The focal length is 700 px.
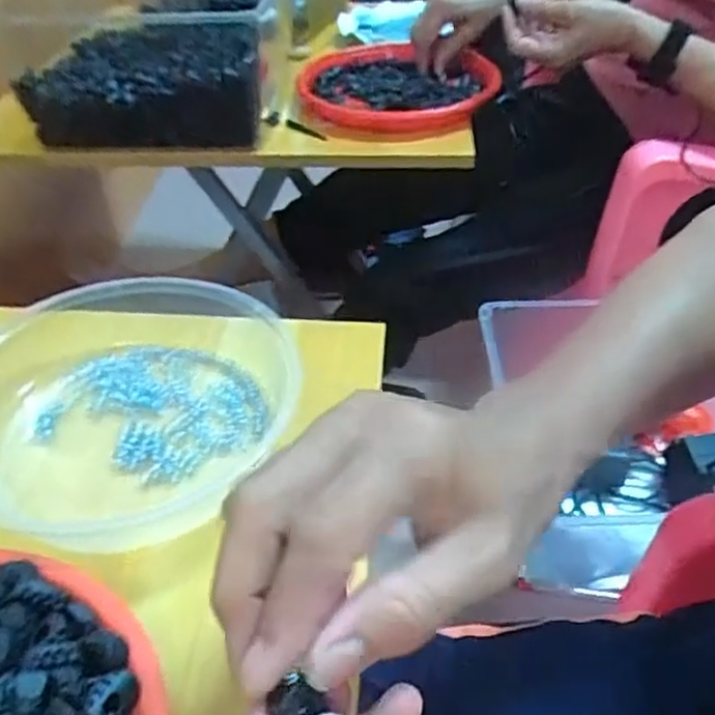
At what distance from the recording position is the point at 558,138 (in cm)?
85.3

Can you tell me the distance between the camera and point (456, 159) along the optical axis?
2.422 ft

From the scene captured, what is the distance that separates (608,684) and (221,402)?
27.3 cm

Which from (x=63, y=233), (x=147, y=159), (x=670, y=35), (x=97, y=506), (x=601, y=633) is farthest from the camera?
(x=63, y=233)

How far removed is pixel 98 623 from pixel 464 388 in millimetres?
727

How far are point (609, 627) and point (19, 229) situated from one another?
1.160 m

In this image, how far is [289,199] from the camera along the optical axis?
1192 millimetres

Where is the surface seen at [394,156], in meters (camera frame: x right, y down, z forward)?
(0.039, -0.213, 0.740)

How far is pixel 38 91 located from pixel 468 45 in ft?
1.668

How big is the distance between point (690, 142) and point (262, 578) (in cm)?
68.7

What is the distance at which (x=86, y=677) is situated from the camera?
261 millimetres

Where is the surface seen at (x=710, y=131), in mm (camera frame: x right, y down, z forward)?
(359, -230, 709)

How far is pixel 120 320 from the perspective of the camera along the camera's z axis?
0.486 metres

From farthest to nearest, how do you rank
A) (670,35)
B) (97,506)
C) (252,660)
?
(670,35) > (97,506) > (252,660)

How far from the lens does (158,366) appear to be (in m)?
0.431

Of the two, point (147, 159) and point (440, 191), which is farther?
point (440, 191)

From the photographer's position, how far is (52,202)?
3.996 ft

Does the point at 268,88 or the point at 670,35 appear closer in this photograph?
the point at 670,35

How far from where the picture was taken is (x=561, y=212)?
79.7cm

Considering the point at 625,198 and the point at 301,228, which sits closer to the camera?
the point at 625,198

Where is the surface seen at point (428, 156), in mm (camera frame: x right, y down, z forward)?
(75, -212, 737)

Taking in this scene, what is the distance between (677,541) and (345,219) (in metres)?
0.930

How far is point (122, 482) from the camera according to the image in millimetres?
373
